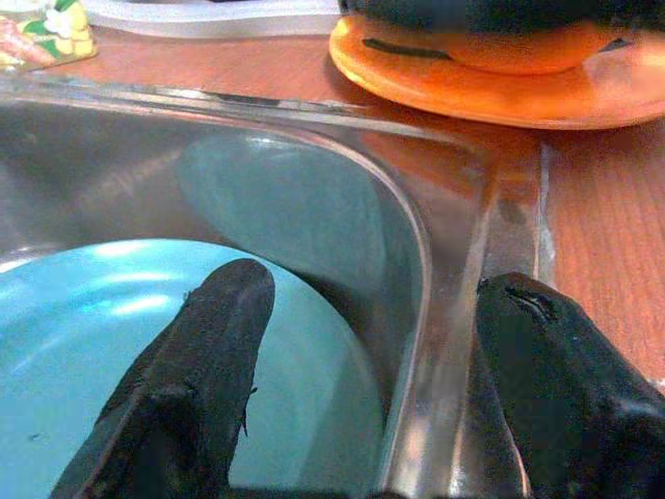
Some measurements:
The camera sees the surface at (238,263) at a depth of 10 centimetres.
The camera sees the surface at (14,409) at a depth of 20 centimetres.
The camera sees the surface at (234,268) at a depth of 9 centimetres.
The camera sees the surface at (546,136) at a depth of 20 centimetres.
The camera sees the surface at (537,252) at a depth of 14 centimetres.
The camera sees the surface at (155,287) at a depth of 26 centimetres.
